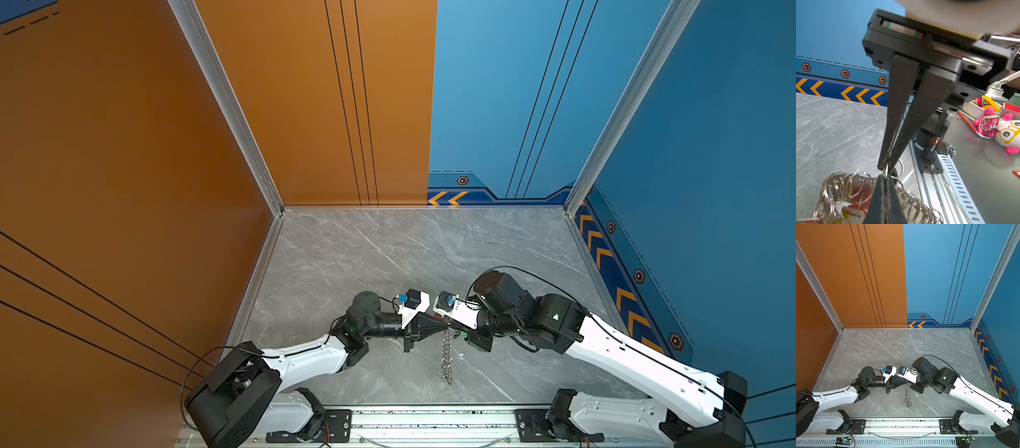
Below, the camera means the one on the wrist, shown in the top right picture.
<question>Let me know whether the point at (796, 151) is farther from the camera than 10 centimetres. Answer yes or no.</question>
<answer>yes</answer>
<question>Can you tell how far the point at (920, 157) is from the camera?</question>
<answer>roughly 40.4 centimetres</answer>
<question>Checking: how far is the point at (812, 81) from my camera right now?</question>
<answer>roughly 58.1 centimetres</answer>
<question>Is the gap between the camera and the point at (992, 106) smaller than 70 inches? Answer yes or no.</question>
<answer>yes</answer>
